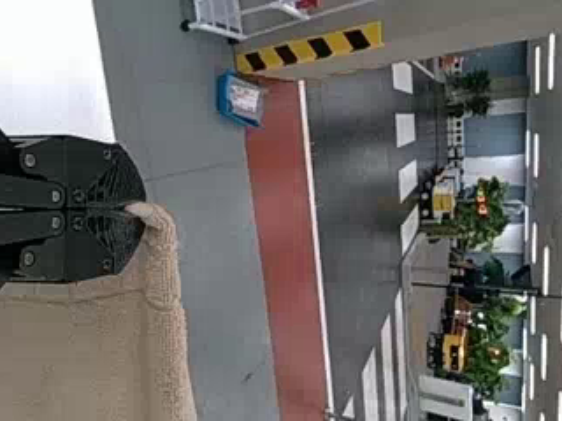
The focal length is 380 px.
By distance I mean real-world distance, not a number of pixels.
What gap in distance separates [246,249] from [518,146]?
1375.6 centimetres

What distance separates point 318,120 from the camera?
10.600 feet

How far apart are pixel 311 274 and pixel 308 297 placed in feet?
0.612

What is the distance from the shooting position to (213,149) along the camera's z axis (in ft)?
6.325

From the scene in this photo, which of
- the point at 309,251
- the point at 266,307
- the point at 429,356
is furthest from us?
the point at 429,356

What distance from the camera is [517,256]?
40.521ft

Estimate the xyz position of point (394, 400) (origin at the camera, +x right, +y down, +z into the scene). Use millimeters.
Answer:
(1721, 2903, 5806)

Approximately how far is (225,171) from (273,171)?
536 millimetres

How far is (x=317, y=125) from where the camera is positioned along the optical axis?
10.507ft

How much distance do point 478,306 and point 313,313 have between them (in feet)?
38.500

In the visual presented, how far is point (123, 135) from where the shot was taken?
1442 millimetres

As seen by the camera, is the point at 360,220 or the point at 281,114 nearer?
the point at 281,114

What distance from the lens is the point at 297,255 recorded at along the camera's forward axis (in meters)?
2.831

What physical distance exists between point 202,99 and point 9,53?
5.099 feet

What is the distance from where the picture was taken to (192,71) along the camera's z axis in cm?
179.6

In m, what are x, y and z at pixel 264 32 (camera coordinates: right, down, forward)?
(-0.088, -0.930, 1.969)

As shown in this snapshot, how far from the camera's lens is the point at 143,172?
4.983 ft

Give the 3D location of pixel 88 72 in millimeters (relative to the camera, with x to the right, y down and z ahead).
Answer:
(-226, -162, 437)

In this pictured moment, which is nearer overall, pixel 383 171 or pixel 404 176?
pixel 383 171

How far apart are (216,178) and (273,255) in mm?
762

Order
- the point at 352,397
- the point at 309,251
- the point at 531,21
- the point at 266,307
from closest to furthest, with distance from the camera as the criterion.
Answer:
the point at 531,21 → the point at 266,307 → the point at 309,251 → the point at 352,397

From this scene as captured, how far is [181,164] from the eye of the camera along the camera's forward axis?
1722 mm
